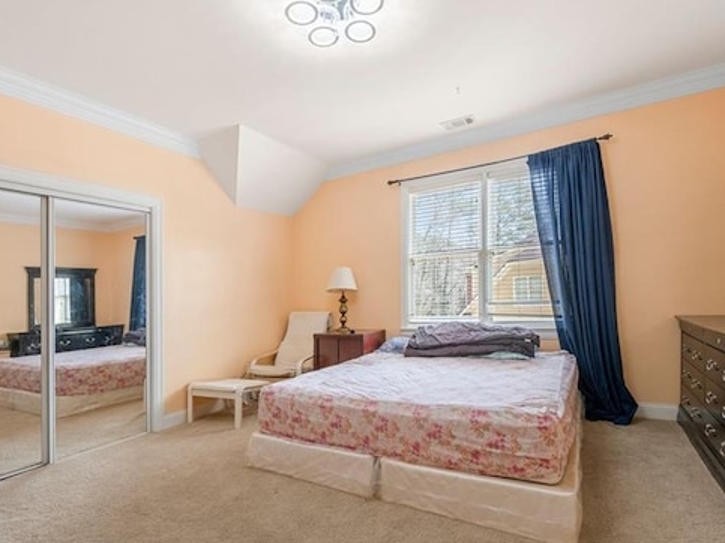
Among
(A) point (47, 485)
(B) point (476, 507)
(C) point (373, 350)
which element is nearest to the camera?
(B) point (476, 507)

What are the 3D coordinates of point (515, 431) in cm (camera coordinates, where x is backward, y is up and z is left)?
(-203, -78, -74)

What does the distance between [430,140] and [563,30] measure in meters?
1.92

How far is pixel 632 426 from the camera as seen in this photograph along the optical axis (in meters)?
3.33

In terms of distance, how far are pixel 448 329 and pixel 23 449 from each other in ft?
11.5

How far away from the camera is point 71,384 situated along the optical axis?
10.4 feet

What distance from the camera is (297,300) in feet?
17.8

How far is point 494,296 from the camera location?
4198 mm

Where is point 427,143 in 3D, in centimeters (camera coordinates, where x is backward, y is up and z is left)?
(-449, 139, -69)

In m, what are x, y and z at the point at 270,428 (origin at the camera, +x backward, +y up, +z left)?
(-2.71, -1.03, 0.60)

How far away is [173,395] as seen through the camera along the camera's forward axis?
381 cm

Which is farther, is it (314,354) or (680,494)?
(314,354)

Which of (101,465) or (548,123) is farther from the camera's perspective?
(548,123)

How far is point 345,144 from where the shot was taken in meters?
4.47

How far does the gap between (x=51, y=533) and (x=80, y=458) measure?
3.69ft

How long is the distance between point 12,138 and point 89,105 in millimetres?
619

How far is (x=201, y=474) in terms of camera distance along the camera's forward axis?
2.68 m

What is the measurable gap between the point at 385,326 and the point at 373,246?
942mm

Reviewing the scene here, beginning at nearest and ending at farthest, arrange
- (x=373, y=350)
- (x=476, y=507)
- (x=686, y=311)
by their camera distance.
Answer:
1. (x=476, y=507)
2. (x=686, y=311)
3. (x=373, y=350)

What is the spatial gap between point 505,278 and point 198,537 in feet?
10.9

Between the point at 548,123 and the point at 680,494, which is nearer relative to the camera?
the point at 680,494

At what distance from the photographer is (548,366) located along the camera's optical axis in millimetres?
3160

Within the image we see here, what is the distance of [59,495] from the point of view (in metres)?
2.43
